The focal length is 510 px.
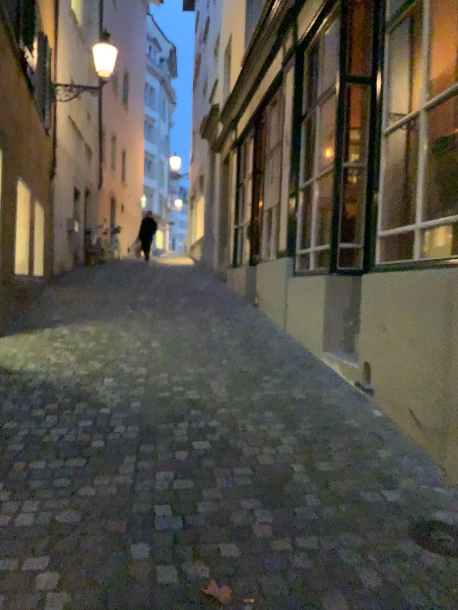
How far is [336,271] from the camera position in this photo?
494 cm

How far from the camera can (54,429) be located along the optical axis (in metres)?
2.99

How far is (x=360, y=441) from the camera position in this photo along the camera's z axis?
9.66 feet

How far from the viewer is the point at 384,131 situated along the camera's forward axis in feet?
12.3

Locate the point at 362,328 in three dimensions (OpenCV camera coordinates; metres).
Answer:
(1.01, 0.23, 3.83)

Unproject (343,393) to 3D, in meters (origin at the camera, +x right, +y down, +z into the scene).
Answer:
(0.84, 0.69, 3.73)

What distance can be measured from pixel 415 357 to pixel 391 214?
1.14 metres

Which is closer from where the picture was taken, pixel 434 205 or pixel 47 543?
pixel 47 543

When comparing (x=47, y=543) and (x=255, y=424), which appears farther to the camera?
(x=255, y=424)

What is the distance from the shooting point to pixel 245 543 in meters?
2.01

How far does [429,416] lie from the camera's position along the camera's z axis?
286 centimetres

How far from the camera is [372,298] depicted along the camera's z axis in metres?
3.70

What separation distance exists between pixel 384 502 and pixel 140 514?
1.09 meters

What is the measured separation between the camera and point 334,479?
2508mm

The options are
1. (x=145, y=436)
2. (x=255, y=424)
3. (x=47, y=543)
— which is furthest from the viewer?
(x=255, y=424)

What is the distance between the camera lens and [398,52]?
3.66 m

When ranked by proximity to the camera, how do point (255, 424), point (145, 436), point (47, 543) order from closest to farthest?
point (47, 543), point (145, 436), point (255, 424)

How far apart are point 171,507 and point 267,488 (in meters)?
0.47

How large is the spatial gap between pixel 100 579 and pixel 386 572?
1.04 metres

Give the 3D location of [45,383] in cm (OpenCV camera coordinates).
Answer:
(-132, 62, 370)

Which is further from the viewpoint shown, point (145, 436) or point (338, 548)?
point (145, 436)

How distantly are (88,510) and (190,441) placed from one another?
2.66 feet

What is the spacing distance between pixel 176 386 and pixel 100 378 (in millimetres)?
577
